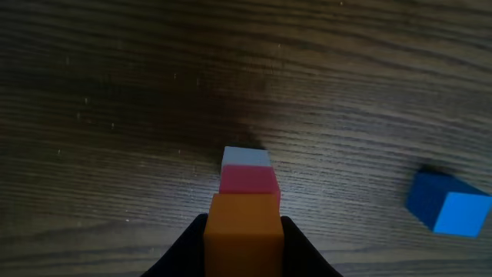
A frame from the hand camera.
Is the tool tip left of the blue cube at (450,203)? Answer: yes
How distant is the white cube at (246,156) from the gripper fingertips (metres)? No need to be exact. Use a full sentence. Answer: The distance from the fingertips to the white cube at (246,156) is 0.05 m.
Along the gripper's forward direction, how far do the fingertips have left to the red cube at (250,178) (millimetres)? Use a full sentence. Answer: Ignoring sideways offset, the red cube at (250,178) is ahead of the fingertips along the approach axis by 25 mm.
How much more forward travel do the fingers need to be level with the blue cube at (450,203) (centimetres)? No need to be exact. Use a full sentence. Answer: In the gripper's forward direction, the gap from the tips to the blue cube at (450,203) measures 4 cm.
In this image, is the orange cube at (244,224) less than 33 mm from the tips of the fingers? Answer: yes
